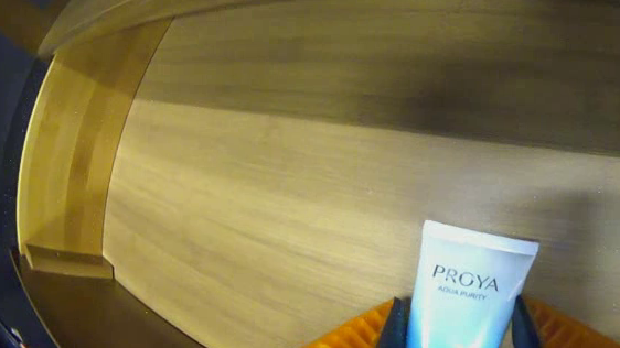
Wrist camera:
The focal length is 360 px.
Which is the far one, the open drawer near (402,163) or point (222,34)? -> Point (222,34)
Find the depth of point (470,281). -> 4.7 inches
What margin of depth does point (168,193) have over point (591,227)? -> 5.5 inches
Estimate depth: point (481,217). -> 5.5 inches
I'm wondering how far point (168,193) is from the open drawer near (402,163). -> 6.9 inches
